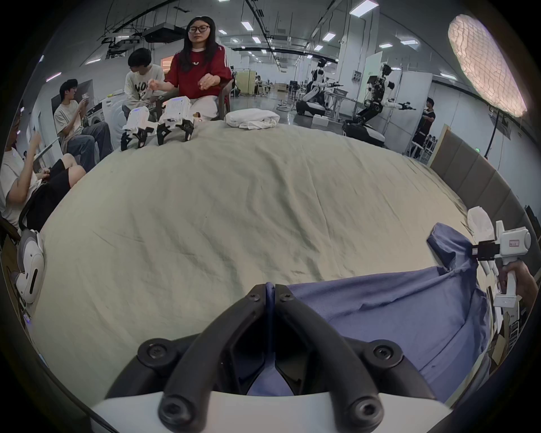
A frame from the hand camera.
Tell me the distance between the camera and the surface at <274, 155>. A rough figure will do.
approx. 459 millimeters
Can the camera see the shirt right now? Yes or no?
yes
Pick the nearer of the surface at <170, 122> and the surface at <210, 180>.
the surface at <210, 180>
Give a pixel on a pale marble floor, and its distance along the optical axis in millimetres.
I don't see any pale marble floor in this image.
